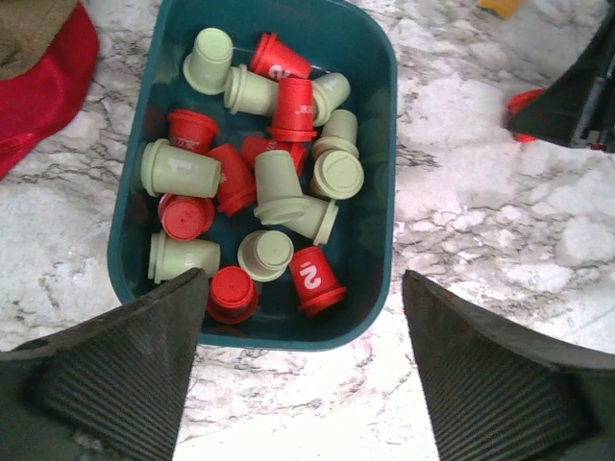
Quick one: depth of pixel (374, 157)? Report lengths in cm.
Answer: About 27.0 cm
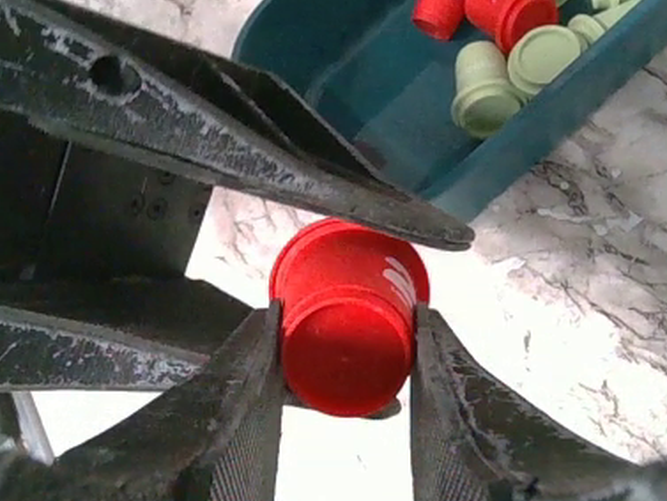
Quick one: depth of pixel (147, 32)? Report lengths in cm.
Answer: About 16.1 cm
